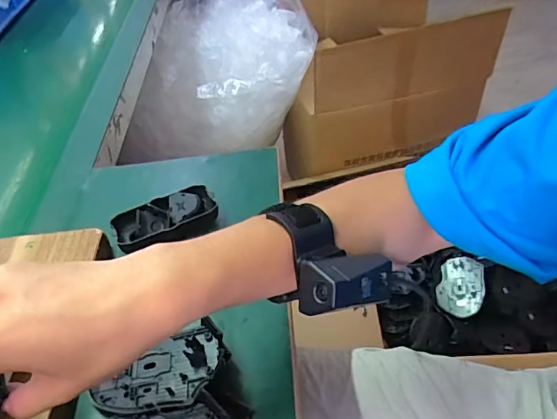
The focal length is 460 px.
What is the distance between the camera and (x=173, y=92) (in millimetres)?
1232

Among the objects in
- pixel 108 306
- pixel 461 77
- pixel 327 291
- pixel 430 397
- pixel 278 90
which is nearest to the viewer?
pixel 108 306

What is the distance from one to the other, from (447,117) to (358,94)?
37.2cm

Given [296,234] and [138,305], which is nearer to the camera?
[138,305]

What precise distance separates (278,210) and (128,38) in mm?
942

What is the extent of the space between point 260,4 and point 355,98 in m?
0.405

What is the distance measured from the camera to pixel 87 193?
53.7cm

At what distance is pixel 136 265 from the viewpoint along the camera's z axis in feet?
0.836

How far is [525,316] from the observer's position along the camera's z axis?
0.843 metres

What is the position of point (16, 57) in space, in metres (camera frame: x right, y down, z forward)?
(-0.616, -0.353, 1.070)

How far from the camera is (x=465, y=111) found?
61.67 inches

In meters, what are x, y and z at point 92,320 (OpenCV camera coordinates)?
(-0.099, 0.058, 0.229)

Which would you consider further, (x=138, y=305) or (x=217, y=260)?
(x=217, y=260)

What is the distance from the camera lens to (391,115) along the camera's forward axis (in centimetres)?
143.4

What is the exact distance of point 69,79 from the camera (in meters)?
1.206

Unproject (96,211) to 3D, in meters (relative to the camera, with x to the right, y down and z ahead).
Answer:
(-0.211, 0.003, 0.517)

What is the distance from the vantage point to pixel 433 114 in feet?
4.909

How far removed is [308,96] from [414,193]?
995 mm

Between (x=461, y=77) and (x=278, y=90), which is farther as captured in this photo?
(x=461, y=77)

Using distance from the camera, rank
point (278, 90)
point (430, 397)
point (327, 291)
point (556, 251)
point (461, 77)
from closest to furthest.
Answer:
point (327, 291) → point (556, 251) → point (430, 397) → point (278, 90) → point (461, 77)

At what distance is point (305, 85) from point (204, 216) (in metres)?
0.906

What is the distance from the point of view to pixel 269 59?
1.275 metres

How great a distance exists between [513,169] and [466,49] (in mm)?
1193
